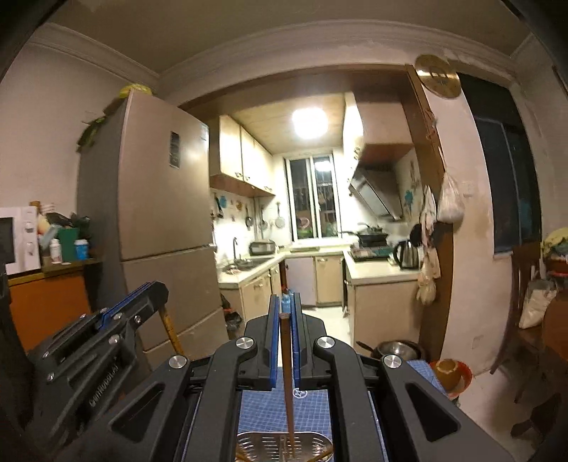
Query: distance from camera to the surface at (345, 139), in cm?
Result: Roughly 239.8cm.
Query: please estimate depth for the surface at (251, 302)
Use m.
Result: Roughly 1.739m.
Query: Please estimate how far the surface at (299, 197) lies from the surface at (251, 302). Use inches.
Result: Roughly 84.6in.
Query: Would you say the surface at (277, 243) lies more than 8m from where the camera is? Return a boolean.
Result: False
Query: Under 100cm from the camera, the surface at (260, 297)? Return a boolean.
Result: False
